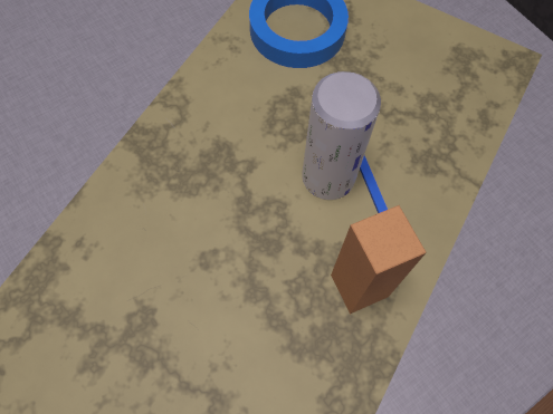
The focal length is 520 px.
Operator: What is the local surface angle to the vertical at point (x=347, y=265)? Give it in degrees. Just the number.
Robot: 0
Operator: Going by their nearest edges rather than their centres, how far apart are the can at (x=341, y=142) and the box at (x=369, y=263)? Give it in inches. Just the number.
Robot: 2.6
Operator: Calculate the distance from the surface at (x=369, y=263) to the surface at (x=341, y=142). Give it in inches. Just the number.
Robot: 4.1
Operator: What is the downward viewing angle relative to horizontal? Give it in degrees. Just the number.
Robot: 66
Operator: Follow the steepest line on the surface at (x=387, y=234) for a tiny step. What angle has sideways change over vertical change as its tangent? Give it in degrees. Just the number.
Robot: 90
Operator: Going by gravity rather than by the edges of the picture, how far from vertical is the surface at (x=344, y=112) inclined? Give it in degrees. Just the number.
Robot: 90
